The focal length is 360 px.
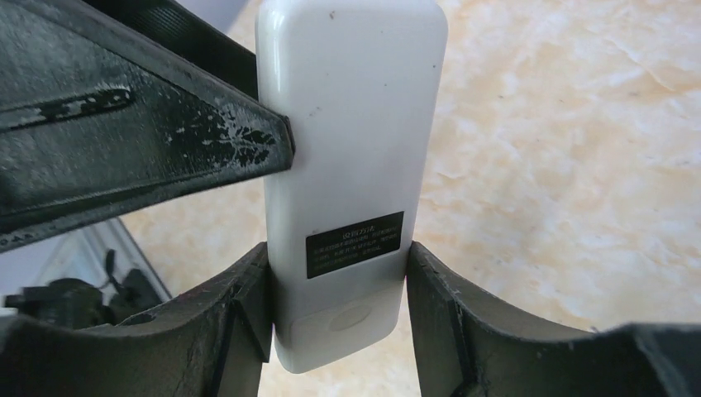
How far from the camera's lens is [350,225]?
0.111 metres

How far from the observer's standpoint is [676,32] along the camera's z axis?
0.285 metres

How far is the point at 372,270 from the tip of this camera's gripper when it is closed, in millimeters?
27

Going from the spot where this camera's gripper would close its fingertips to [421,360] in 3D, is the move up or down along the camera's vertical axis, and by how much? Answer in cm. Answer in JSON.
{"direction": "down", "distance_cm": 3.1}

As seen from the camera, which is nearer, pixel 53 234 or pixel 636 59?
pixel 53 234

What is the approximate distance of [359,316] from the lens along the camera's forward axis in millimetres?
133

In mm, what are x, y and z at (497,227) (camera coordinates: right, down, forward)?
(125, 23, 304)

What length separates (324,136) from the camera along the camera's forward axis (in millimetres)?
93

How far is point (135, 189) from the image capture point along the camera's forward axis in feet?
0.263

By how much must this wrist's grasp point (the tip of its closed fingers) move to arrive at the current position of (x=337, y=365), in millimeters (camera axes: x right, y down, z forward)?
(-8, 133, 183)

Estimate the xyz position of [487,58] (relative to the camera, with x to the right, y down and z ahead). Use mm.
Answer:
(136, -142, 355)

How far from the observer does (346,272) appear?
4.69 inches

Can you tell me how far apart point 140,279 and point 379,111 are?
50.3cm

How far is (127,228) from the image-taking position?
548 millimetres

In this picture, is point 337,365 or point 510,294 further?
point 337,365

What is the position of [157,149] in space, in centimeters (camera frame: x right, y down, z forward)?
(-4.2, -1.1, 7.8)

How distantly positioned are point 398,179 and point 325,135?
0.030m

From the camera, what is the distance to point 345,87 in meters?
0.090

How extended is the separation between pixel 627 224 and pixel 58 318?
499mm

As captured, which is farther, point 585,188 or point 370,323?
point 585,188

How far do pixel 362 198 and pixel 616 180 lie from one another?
0.262 meters

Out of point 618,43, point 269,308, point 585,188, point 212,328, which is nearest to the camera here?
point 212,328

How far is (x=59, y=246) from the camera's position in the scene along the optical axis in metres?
0.614

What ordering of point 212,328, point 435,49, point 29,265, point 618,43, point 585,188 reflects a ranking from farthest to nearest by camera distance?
point 29,265 → point 618,43 → point 585,188 → point 435,49 → point 212,328

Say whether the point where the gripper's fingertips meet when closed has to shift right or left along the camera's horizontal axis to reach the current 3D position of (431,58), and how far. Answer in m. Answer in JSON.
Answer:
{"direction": "right", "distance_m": 0.027}

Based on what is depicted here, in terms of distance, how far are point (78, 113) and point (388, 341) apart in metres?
0.298

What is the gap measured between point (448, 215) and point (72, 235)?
0.636 m
